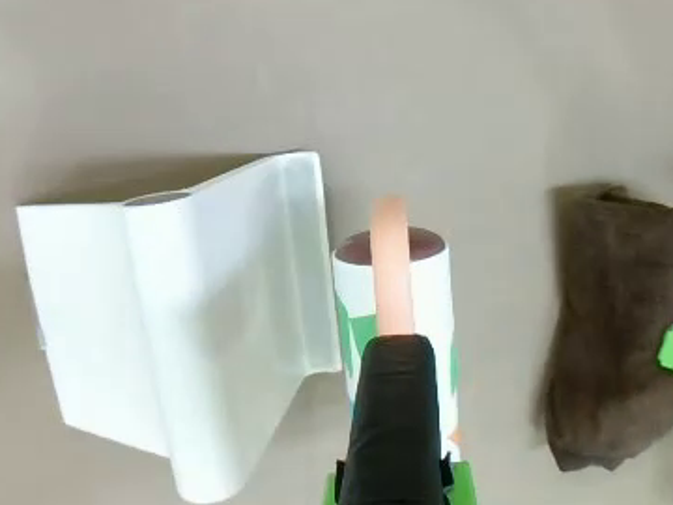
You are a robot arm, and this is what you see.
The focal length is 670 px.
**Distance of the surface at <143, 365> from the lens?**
243 millimetres, roughly.

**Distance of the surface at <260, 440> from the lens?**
251 millimetres, roughly.

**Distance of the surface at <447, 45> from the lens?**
330 millimetres, roughly.

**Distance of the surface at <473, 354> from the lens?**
370 millimetres, roughly.

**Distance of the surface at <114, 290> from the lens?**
241 millimetres, roughly.

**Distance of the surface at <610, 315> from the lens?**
344 millimetres, roughly.

